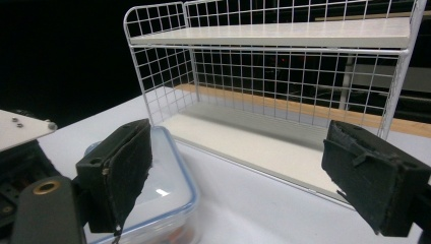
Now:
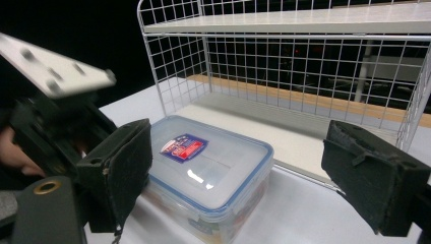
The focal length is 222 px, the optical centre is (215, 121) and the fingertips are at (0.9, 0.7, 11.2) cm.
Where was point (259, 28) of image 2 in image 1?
[243, 41]
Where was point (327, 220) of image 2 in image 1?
[311, 225]
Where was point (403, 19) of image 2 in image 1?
[373, 35]
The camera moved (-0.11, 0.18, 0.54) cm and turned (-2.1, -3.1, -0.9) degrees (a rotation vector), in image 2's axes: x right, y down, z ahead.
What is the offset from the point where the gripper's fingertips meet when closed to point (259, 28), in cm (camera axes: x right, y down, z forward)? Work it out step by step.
Same point in image 1: (243, 41)
Lens distortion: small
With the camera's turn undone = (243, 41) rotated by (2.1, 3.1, 0.9) degrees = (257, 32)
Parallax in y = 32 - 28 = 4 px, too small to triangulate
Depth ≈ 27.0 cm
Right of the camera ≈ 5.5 cm
Down from the camera ≈ -11.4 cm
From the fingertips = (right, down, depth) - fingertips = (5.5, -11.4, 27.0) - (0.9, 0.7, 11.2) = (4.6, -12.1, 15.8) cm
Between the fingers? no
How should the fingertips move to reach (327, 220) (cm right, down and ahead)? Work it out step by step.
Same point in image 1: (311, 225)
Lens distortion: small
With the camera's turn undone = (311, 225) rotated by (2.1, 3.1, 0.9) degrees = (322, 219)
Parallax in x = 322 - 327 = -5 px, too small to triangulate
Depth ≈ 24.9 cm
Right of the camera ≈ 12.8 cm
Down from the camera ≈ 11.2 cm
From the fingertips = (right, down, depth) - fingertips = (12.8, 11.2, 24.9) - (0.9, 0.7, 11.2) = (11.9, 10.5, 13.7) cm
Between the fingers? no
